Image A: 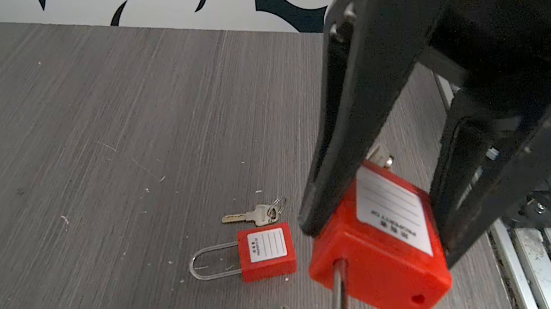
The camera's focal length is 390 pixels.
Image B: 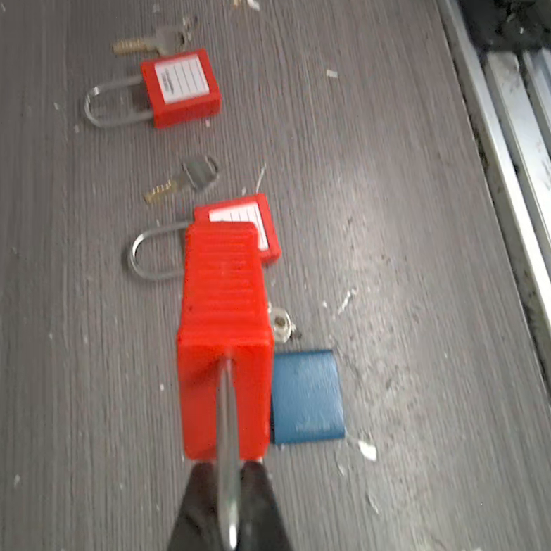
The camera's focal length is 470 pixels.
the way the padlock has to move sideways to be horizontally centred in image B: right.
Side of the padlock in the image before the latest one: right.
